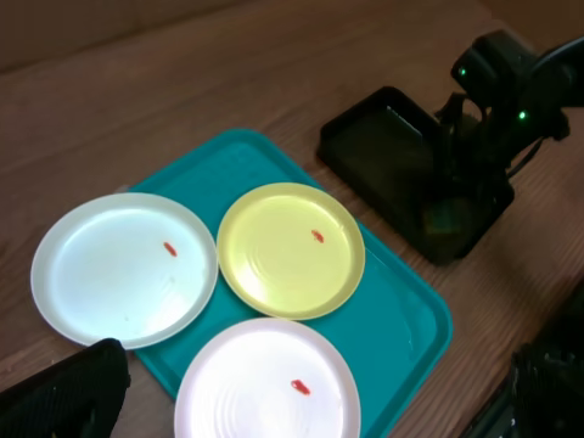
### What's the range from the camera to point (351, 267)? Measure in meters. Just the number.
0.51

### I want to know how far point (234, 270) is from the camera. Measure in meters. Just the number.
0.48

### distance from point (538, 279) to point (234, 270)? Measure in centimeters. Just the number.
44

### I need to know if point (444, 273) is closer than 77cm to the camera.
yep

